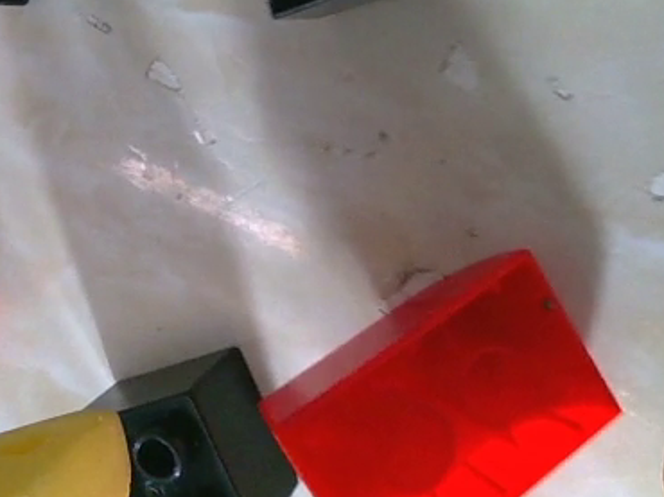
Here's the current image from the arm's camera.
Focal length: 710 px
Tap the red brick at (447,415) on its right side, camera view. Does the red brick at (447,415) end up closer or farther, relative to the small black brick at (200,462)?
closer
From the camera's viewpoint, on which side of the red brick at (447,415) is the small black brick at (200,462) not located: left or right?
right
